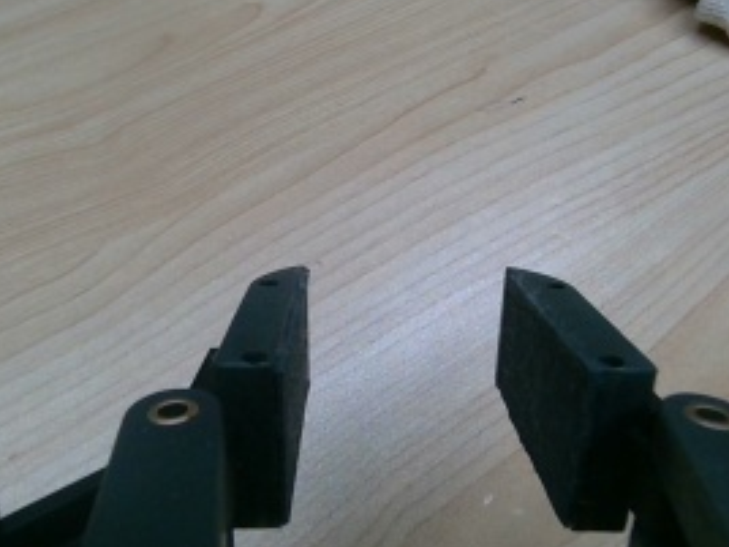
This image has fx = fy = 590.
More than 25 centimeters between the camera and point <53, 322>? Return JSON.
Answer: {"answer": false}
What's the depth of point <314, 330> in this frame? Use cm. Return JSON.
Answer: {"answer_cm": 16.3}
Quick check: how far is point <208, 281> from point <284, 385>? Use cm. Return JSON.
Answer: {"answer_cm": 10.3}
